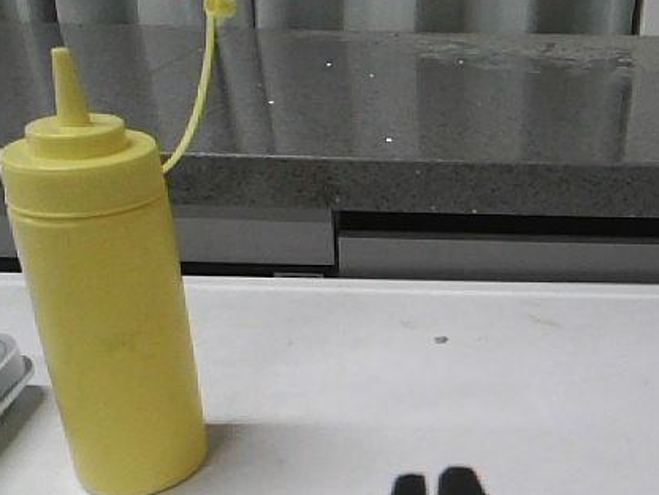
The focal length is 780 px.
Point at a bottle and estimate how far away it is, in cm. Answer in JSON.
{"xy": [84, 184], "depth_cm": 30.5}
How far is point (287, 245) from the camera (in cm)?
59.7
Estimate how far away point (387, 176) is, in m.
0.552
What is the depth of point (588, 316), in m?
0.546
